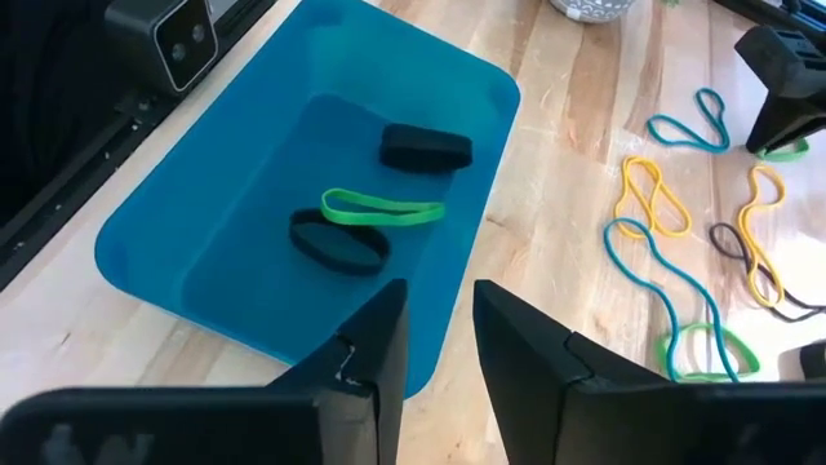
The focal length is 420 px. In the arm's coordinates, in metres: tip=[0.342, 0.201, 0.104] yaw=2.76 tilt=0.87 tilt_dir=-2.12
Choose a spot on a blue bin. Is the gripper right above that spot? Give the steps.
Blue bin: pixel (349, 72)
Going straight down, the gripper lands at: (386, 377)
Gap right in the picture ~ -0.033 m
Gap up in the picture ~ 0.179 m
Picture right, in the arm's axes = (cos(yaw), sin(yaw)) = (cos(2.76), sin(2.76)) = (-0.928, 0.372)
Picture up, in the arm's axes = (-sin(yaw), cos(yaw)) = (-0.372, -0.928)
Move = gap right * picture right + gap up * picture up = -0.033 * (-0.928, 0.372) + 0.179 * (-0.372, -0.928) = (-0.036, -0.178) m
Goal = tip + move = (0.342, 0.201) + (-0.036, -0.178) = (0.306, 0.023) m
Distance to move = sqrt((-0.036)**2 + (-0.178)**2) = 0.182 m
Lined up (within 0.02 m)? 0.182 >= 0.02, so no
